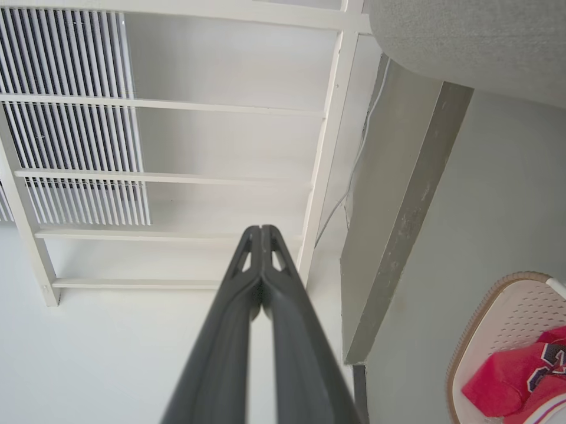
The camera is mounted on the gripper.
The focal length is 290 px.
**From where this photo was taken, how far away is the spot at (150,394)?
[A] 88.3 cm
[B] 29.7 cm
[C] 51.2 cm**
[A]

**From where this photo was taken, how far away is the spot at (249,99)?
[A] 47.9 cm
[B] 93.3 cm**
[B]

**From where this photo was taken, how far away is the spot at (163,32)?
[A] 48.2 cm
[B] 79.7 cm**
[B]

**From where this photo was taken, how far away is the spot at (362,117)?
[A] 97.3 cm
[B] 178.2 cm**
[A]

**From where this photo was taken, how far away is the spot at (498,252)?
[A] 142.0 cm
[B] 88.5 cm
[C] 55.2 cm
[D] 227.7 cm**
[C]

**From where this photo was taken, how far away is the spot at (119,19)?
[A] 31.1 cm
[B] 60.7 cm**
[B]

